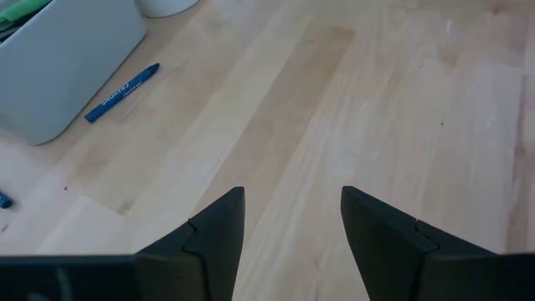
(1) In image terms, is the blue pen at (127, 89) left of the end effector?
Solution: Yes
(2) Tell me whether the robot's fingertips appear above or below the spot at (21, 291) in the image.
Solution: Above
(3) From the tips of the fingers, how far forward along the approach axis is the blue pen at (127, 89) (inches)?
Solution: 6.7 inches
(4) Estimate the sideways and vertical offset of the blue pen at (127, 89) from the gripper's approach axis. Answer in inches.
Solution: Left by 5.9 inches, then up by 1.0 inches
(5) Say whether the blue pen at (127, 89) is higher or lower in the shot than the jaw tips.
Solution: Higher
